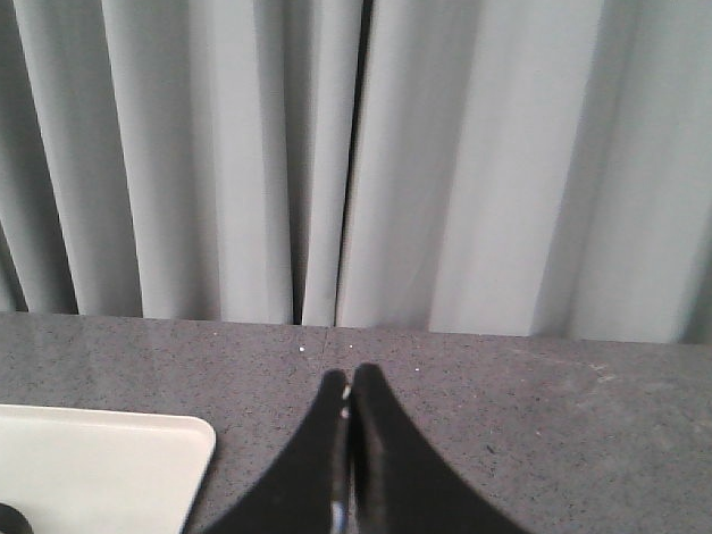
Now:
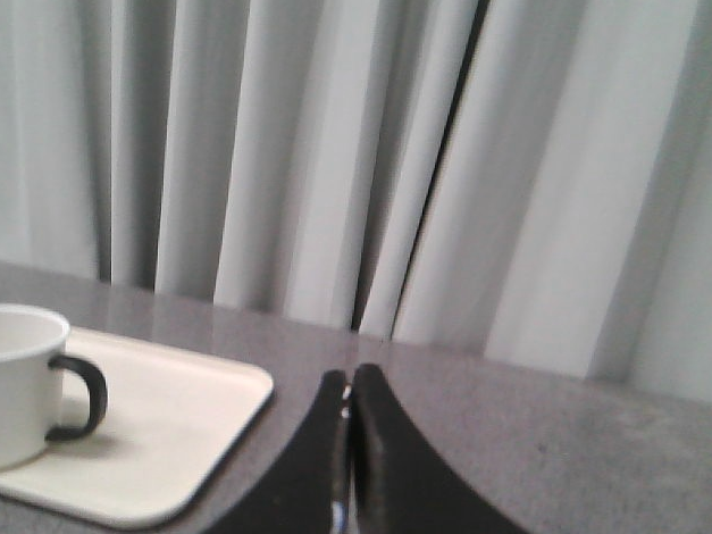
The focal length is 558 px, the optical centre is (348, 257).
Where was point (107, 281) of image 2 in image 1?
[24, 310]
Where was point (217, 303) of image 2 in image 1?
[149, 319]
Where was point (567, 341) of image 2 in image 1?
[508, 305]
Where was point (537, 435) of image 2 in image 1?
[484, 429]
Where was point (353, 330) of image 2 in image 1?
[296, 323]
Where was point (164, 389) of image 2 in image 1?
[100, 464]
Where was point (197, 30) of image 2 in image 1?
[49, 27]
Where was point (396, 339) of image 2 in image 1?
[340, 326]
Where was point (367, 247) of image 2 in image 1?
[295, 240]
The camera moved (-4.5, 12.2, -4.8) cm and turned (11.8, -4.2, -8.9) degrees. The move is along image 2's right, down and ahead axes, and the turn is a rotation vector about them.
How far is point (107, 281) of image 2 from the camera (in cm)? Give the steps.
Same point in image 1: (24, 310)
Lens distortion: small
Without the rotation = (24, 310) rotated by (-11.8, 4.2, 8.9) degrees = (54, 377)
Shift in y = 377 - 281 = 96 px
Pixels from centre = 377 - 257 = 120 px
Depth = (focal length * move down - pixels from centre * move ahead) / shift = (558 * 12.2 - 120 * (-4.8)) / 96 = (6807.6 - (-576)) / 96 = 7383.6 / 96 = 76.9 cm
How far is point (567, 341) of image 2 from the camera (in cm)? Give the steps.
Same point in image 1: (508, 305)
Lens distortion: small
Without the rotation = (508, 305) rotated by (-11.8, 4.2, 8.9) degrees = (542, 457)
Shift in y = 457 - 341 = 116 px
Pixels from centre = 457 - 257 = 200 px
Depth = (focal length * move down - pixels from centre * move ahead) / shift = (558 * 12.2 - 200 * (-4.8)) / 116 = (6807.6 - (-960)) / 116 = 7767.6 / 116 = 67.0 cm
